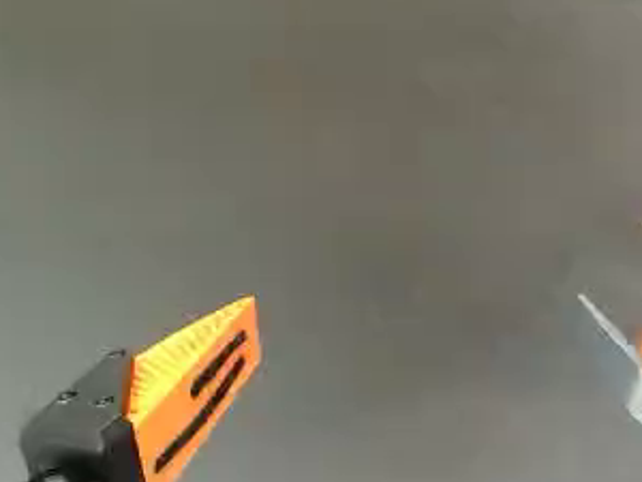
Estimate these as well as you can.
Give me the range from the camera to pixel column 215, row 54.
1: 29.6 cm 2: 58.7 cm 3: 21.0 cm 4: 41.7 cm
3: 21.0 cm

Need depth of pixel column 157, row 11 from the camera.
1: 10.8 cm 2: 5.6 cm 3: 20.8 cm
3: 20.8 cm

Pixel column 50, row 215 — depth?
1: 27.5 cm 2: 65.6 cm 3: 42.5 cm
1: 27.5 cm

